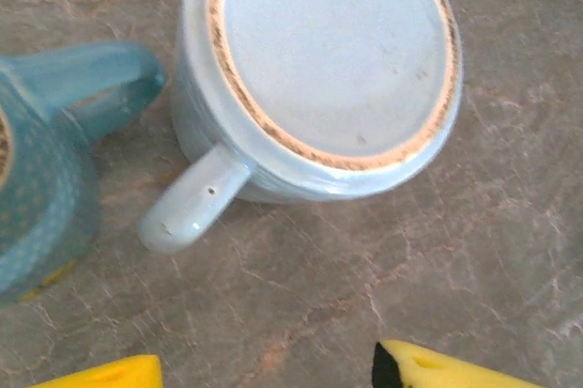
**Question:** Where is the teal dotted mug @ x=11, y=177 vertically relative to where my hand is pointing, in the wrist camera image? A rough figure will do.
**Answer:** up 4 cm

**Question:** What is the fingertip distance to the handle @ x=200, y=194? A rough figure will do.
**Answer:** approximately 5 cm

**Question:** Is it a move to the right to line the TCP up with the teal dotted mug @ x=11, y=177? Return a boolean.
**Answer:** false

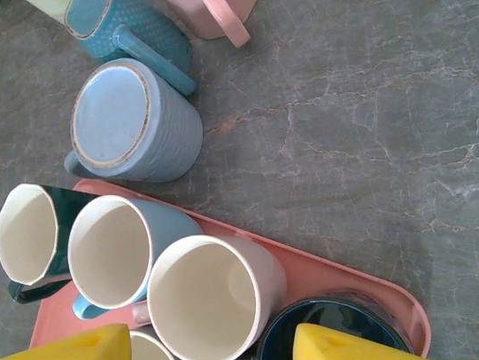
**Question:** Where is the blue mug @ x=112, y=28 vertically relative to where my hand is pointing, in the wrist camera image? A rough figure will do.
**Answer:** up 8 cm

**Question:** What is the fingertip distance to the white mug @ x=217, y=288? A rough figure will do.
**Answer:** approximately 19 cm

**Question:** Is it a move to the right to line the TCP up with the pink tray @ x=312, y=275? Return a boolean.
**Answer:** true

